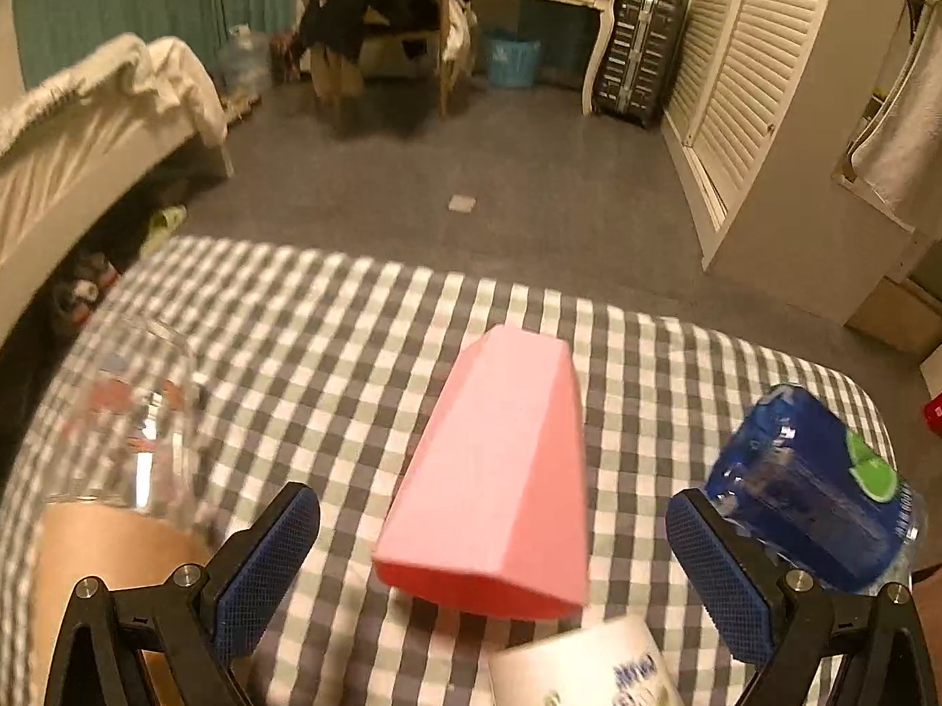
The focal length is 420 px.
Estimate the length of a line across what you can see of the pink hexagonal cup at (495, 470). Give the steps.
Actual span ≈ 5.3 cm
Endpoints: (417, 449), (585, 495)
Span in pixels = √((585 − 417)² + (495 − 449)²) = 174 px
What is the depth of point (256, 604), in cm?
6.8
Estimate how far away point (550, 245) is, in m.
1.09
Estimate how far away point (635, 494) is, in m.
0.17
